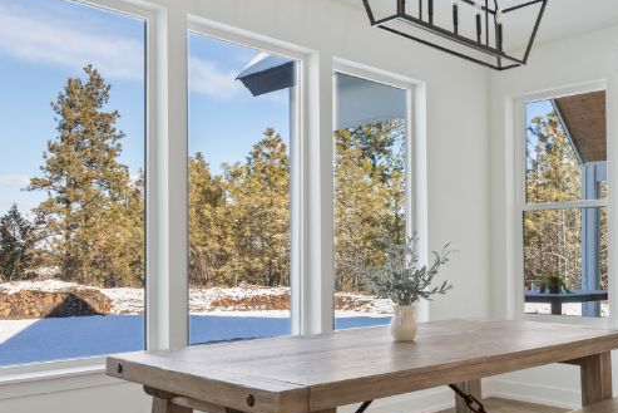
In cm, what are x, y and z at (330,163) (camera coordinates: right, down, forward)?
(14, -25, 426)

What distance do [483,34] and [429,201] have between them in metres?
1.17

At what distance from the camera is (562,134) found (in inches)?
194

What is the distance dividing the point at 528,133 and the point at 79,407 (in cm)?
360

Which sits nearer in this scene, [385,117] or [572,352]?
[572,352]

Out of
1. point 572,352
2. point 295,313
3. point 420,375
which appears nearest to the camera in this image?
point 420,375

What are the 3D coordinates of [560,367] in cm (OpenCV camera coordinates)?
(179, 114, 467)

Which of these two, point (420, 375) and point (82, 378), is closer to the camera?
point (420, 375)

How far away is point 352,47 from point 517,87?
148 centimetres

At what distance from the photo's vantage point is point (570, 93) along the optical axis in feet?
16.0

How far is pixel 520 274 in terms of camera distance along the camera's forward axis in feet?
16.7

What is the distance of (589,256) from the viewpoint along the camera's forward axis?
4630 millimetres

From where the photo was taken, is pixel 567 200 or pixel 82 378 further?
pixel 567 200

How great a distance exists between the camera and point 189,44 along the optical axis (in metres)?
3.92

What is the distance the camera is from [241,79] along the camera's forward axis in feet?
13.4

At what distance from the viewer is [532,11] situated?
14.5 ft

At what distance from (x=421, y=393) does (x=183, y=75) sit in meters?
2.51

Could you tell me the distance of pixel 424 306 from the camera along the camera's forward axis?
4861mm

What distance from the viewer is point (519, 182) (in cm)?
515

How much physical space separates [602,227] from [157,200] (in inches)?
114

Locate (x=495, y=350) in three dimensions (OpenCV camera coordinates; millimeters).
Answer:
(691, 535, 2470)

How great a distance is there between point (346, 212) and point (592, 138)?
6.08 ft

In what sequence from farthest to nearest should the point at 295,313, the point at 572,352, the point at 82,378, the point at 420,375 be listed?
the point at 295,313 → the point at 82,378 → the point at 572,352 → the point at 420,375
